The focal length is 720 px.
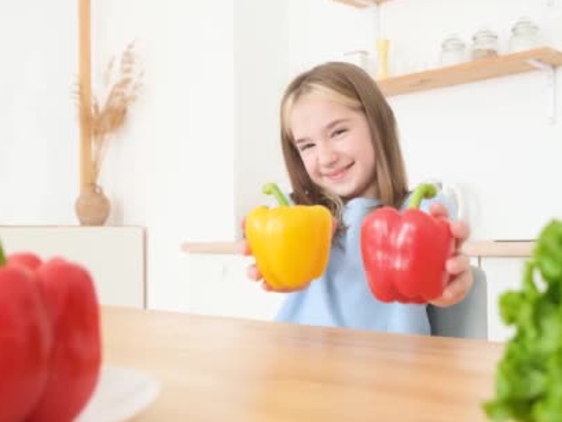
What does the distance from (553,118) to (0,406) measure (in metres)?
2.31

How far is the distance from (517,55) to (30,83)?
94.0 inches

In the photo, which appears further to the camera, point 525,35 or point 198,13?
point 198,13

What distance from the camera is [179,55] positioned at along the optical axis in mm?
3311

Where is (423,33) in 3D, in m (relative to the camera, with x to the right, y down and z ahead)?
(0.56, -0.69, 2.77)

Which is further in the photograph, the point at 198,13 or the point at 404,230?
the point at 198,13

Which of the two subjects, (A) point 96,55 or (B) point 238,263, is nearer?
(B) point 238,263

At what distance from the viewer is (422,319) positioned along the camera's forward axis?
4.34 ft

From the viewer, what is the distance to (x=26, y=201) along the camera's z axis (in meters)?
3.59

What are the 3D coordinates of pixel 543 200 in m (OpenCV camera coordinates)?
(0.89, -0.04, 2.41)

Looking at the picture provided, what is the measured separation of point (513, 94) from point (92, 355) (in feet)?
7.64

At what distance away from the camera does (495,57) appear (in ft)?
7.76

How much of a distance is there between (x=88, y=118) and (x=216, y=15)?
90 centimetres

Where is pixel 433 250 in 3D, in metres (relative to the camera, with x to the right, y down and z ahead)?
(0.23, 0.06, 1.09)

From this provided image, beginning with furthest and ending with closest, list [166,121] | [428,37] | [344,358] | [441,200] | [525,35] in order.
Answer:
[166,121] > [428,37] > [525,35] > [441,200] > [344,358]

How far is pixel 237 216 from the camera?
3.04 m

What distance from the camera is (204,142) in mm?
3184

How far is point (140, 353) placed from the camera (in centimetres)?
78

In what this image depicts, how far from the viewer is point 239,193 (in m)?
3.04

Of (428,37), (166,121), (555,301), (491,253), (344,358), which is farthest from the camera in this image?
(166,121)

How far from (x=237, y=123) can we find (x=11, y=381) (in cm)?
271

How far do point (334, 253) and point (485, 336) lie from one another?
418mm

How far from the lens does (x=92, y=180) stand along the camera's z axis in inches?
140
